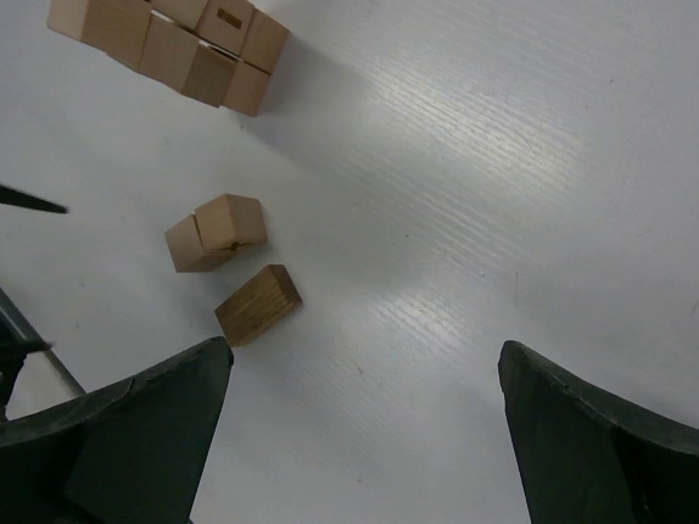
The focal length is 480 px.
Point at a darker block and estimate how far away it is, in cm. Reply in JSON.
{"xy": [258, 305], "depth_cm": 30.8}
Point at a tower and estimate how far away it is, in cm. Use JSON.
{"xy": [163, 43], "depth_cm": 24.5}
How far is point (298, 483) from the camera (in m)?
0.32
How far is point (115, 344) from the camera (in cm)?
40.4
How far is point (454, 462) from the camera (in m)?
0.26
